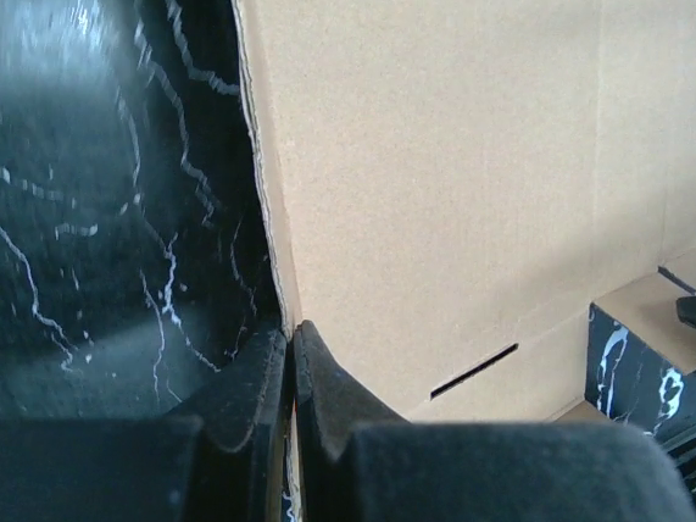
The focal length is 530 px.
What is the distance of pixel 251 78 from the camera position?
0.170 metres

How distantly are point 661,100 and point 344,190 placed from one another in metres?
0.197

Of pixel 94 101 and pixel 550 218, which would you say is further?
pixel 550 218

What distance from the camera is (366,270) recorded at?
218 mm

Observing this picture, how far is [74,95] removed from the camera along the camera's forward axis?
15.6 centimetres

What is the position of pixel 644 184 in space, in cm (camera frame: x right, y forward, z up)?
(16.3, 30.6, 4.2)

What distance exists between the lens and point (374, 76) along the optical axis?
0.196m

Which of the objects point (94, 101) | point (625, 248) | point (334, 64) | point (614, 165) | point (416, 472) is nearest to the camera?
point (416, 472)

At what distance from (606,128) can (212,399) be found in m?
0.259

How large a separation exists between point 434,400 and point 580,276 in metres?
0.110

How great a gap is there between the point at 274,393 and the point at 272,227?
0.102 m

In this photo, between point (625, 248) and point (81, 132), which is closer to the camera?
point (81, 132)

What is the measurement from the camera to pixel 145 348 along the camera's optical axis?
188 mm

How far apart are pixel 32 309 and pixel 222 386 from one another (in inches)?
4.34

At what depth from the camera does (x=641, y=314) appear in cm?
32.0

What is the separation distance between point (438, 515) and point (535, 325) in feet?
0.920

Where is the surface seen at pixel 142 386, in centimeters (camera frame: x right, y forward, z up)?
(-7.8, 19.2, -4.7)

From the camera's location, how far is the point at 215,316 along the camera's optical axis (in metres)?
0.199

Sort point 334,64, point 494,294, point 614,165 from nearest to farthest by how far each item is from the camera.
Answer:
point 334,64
point 494,294
point 614,165

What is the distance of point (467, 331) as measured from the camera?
26.5 centimetres

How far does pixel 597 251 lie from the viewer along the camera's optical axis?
30.3 centimetres

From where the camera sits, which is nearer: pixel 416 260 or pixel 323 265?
pixel 323 265

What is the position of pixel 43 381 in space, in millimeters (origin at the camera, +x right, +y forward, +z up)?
(-106, 173, -42)
